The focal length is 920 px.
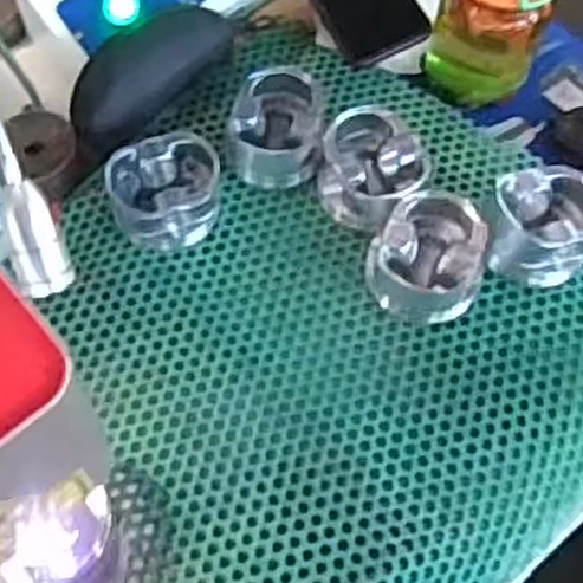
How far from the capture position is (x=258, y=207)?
74.5cm

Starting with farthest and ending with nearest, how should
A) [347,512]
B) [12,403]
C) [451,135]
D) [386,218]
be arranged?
[451,135], [386,218], [347,512], [12,403]

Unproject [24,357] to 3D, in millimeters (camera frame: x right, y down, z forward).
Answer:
(-80, 20, 272)

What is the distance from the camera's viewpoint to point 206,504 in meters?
0.63

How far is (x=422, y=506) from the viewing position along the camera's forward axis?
0.64 metres

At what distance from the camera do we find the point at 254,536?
623mm

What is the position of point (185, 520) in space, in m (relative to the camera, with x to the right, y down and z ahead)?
(-0.072, 0.155, 0.625)

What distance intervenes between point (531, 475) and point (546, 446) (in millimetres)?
26

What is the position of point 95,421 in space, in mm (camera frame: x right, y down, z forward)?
(-140, 93, 650)

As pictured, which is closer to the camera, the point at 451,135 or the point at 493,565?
the point at 493,565

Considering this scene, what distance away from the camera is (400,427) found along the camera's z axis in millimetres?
667

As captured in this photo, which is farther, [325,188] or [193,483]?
[325,188]

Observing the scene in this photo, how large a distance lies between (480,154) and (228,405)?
302 millimetres

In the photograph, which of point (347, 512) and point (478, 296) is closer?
point (347, 512)

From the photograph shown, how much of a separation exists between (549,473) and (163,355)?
0.942 feet

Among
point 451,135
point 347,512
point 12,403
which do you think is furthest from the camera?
point 451,135

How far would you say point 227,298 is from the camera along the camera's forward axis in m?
0.71

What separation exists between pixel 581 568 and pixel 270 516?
804 millimetres

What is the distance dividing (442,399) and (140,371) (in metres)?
0.22

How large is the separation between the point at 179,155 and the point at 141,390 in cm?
18.9

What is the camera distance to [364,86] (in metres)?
0.79

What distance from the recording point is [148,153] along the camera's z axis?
71.1cm

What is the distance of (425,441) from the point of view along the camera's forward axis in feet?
2.18
